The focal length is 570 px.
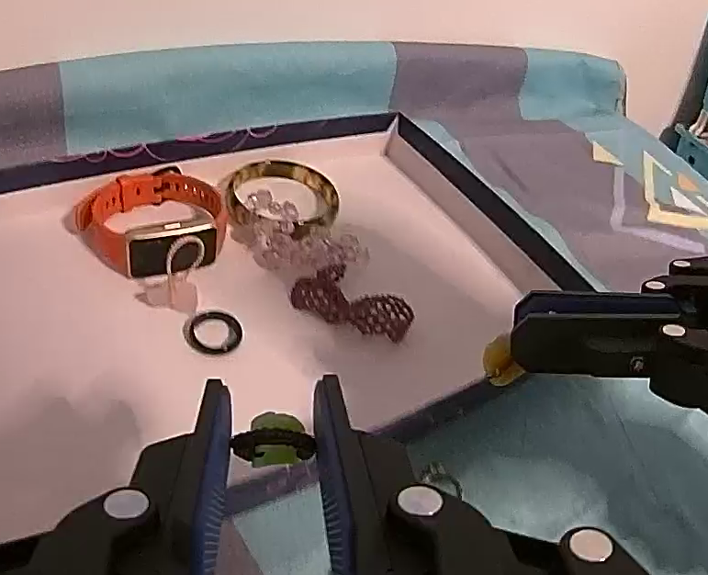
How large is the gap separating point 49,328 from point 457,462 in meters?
0.175

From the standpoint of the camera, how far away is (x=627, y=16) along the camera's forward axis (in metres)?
0.583

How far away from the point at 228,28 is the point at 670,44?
67.9 centimetres

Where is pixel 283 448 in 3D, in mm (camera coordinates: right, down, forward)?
(-16, 38, 127)

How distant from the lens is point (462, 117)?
47.3 centimetres

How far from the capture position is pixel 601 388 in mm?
264

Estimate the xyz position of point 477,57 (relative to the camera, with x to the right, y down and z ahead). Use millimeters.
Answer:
(116, -203, 472)

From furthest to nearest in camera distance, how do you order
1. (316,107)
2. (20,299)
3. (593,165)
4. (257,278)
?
(593,165) > (316,107) > (257,278) > (20,299)

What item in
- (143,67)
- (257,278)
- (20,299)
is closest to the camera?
(20,299)

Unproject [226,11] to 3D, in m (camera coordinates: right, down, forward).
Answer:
(-0.080, -0.183, 0.335)

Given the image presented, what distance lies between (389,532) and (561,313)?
10.3cm

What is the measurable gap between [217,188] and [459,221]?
0.142 metres

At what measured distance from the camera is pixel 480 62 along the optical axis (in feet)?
1.557

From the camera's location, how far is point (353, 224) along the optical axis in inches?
12.06

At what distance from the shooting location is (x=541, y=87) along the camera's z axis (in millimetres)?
536

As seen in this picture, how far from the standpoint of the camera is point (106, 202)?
0.838 ft

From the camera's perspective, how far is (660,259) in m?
0.361

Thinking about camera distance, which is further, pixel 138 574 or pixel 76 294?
pixel 76 294

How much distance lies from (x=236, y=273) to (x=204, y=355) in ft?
0.167

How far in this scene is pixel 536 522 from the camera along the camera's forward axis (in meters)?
0.203

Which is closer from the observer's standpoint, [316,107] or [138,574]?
[138,574]

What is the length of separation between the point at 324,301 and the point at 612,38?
0.569 m

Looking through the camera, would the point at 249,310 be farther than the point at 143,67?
No
